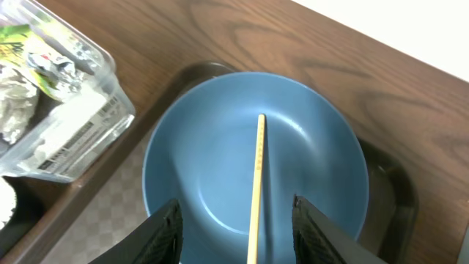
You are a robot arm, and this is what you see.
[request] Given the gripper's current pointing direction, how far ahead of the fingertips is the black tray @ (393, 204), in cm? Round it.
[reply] 13 centimeters
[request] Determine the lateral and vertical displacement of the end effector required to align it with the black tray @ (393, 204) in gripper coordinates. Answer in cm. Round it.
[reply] right 17 centimeters, then down 11 centimeters
